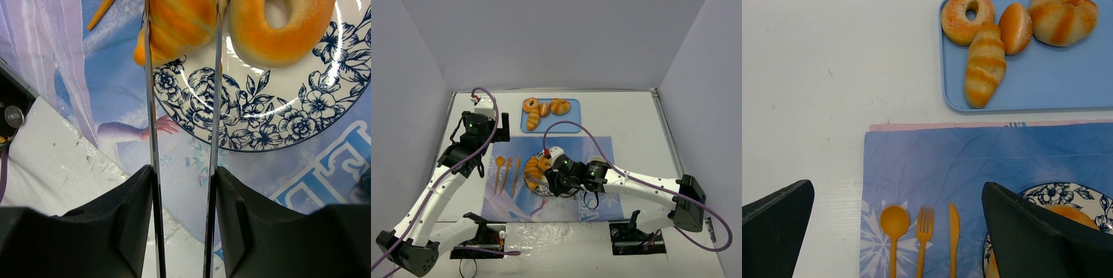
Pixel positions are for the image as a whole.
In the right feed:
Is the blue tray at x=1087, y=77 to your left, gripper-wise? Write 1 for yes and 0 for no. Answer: 0
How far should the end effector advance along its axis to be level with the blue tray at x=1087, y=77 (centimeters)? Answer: around 30 centimeters
